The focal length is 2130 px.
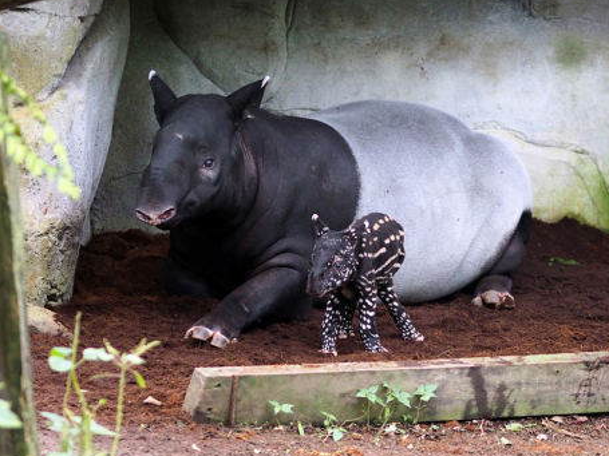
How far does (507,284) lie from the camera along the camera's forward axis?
515 inches

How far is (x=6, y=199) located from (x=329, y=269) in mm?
4958

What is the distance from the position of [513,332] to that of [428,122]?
8.18 ft

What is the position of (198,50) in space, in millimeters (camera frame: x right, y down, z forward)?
(-723, -1218, 14578)

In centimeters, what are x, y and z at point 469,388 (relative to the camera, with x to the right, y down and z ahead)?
(67, 66, 873)

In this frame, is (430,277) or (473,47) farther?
(473,47)

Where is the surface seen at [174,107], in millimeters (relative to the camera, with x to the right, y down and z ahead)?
(-695, -645, 11412)

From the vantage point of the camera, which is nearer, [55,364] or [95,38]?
[55,364]

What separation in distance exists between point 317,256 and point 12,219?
5.01m

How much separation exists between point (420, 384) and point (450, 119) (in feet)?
17.4

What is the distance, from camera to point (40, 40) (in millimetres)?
11262

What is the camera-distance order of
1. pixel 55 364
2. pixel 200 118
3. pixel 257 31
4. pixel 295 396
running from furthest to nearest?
pixel 257 31 > pixel 200 118 > pixel 295 396 > pixel 55 364

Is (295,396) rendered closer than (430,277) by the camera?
Yes

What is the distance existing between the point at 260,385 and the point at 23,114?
11.3ft

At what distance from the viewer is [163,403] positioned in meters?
8.62

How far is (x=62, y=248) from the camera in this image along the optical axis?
37.6 feet

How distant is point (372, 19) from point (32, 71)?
415 cm

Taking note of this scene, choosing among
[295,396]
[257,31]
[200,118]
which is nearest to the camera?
[295,396]

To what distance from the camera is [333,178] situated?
12090 mm

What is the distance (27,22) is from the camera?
1118 centimetres

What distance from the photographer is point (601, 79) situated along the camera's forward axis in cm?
1547

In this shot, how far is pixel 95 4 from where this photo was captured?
461 inches

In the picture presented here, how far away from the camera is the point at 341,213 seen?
1208 cm
